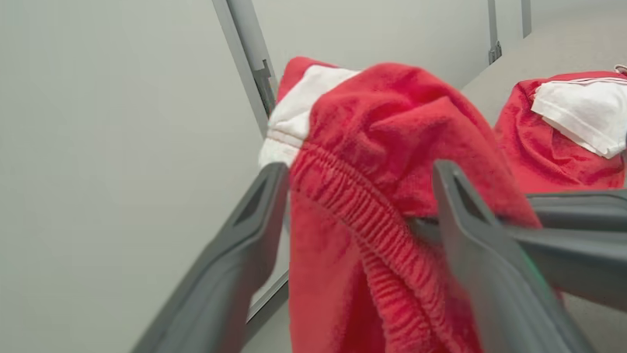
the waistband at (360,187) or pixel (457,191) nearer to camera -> Pixel (457,191).
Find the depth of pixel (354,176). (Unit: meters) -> 0.120 m.
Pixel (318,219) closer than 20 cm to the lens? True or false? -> True.
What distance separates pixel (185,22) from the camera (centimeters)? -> 60.3 cm.
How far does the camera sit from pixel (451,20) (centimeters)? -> 113.7 cm.
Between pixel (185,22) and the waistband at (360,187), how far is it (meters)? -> 0.581 m.
